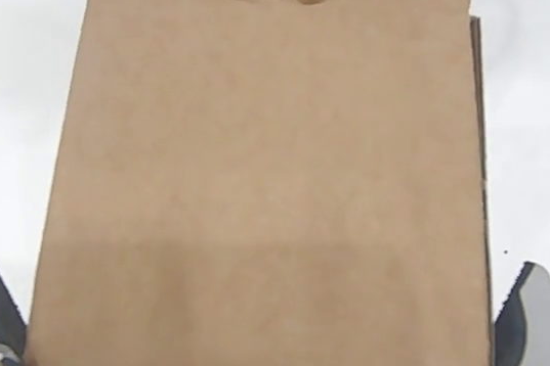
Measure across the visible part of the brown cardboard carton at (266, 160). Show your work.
Physical span ≈ 8.4 cm
Edge pixels: (59, 144), (484, 177)
Span in pixels = √((484 − 59)² + (177 − 144)²) = 426 px
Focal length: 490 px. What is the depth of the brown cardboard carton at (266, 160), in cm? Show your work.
Depth = focal length × physical span / span in pixels = 490 × 8.4 / 426 = 9.7 cm
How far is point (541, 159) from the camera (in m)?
0.18
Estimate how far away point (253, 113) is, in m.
0.10
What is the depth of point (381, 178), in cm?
9.6
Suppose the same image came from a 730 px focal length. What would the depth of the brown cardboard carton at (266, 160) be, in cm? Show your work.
Depth = focal length × physical span / span in pixels = 730 × 8.4 / 426 = 14.4 cm
